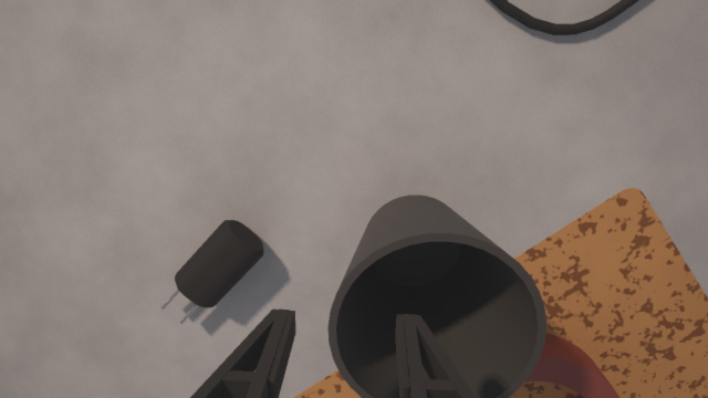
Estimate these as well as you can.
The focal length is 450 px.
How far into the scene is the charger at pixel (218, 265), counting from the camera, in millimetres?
225 millimetres

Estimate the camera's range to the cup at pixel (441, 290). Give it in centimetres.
23.5 centimetres

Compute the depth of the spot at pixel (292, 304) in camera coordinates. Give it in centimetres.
25.5 centimetres

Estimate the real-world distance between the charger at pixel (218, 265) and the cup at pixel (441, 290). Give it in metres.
0.115 metres

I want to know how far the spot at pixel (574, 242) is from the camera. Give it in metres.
0.238 metres

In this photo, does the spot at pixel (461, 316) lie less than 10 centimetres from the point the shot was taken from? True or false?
false

